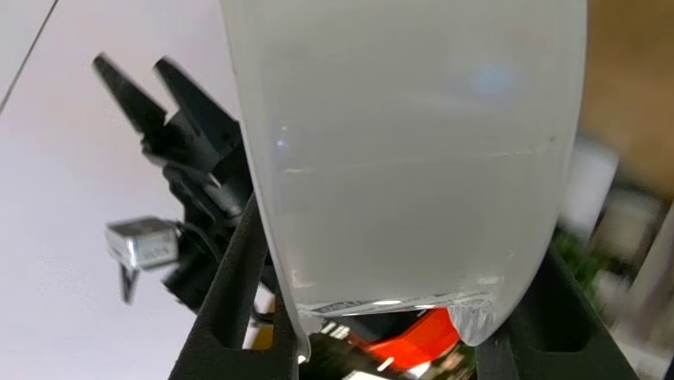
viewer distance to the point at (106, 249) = 708mm
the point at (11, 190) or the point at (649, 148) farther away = The point at (649, 148)
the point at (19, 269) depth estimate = 656mm
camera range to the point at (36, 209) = 651mm
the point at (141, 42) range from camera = 673mm
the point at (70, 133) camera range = 652mm
